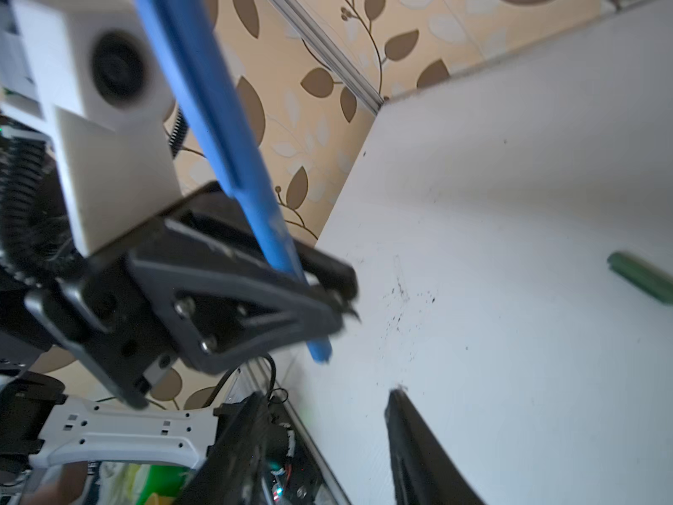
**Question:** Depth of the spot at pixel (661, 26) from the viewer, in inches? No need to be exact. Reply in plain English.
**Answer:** From the lens, the spot at pixel (661, 26) is about 13 in away.

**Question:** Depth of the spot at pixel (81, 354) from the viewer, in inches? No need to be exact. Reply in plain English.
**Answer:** From the lens, the spot at pixel (81, 354) is about 4 in away.

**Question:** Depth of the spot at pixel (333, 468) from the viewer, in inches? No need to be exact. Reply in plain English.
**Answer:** From the lens, the spot at pixel (333, 468) is about 17 in away.

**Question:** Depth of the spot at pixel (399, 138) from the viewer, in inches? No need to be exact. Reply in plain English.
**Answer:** From the lens, the spot at pixel (399, 138) is about 26 in away.

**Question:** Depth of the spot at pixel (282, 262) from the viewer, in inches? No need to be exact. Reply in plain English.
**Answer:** From the lens, the spot at pixel (282, 262) is about 4 in away.

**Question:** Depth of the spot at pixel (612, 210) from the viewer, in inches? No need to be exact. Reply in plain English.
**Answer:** From the lens, the spot at pixel (612, 210) is about 12 in away.

